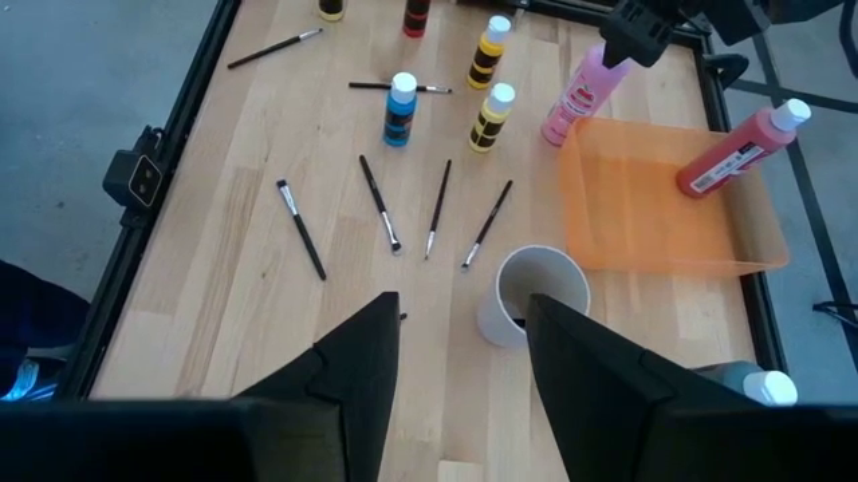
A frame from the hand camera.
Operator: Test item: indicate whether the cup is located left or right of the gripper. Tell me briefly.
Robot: Should be right.
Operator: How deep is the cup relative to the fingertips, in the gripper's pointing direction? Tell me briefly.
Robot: The cup is 289 millimetres ahead.
